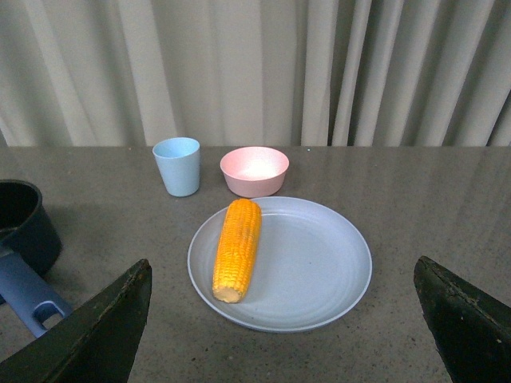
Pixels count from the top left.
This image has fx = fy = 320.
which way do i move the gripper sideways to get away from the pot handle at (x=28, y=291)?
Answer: right
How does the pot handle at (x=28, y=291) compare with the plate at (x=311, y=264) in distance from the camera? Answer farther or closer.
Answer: closer
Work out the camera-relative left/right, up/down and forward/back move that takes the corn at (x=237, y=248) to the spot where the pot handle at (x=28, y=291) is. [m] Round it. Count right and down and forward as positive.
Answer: [-0.18, 0.02, -0.10]
